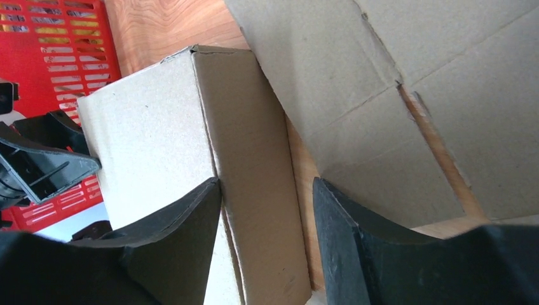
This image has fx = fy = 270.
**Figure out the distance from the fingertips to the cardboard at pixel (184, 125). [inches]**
approximately 2.1 inches

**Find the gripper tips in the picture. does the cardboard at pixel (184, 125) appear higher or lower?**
higher

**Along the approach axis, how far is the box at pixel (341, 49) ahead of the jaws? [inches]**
approximately 1.5 inches

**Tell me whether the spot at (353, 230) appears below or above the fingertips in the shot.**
below

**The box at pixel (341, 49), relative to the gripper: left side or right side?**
right

